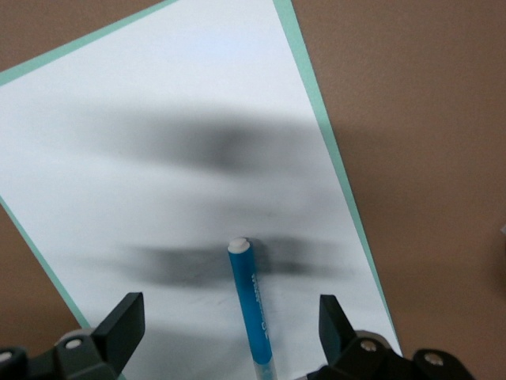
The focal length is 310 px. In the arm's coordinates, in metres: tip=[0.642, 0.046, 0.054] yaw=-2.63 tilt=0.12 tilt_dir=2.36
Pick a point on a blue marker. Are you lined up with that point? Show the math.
Blue marker: pixel (239, 247)
Going straight down, the gripper lands at: (236, 265)
Error right in the image ≈ 0.003 m
Error up in the image ≈ 0.011 m
Image right, in the arm's axes = (cos(yaw), sin(yaw)) = (cos(-2.63), sin(-2.63)) = (-0.872, -0.490)
Image up, in the arm's axes = (-sin(yaw), cos(yaw)) = (0.490, -0.872)
Move = error right * image right + error up * image up = 0.003 * (-0.872, -0.490) + 0.011 * (0.490, -0.872) = (0.003, -0.011) m
Target = tip + move = (0.642, 0.046) + (0.003, -0.011) = (0.645, 0.035) m
Distance to move = sqrt(0.003^2 + (-0.011)^2) = 0.011 m
Lined up (within 0.02 m)? 0.011 < 0.02, so yes
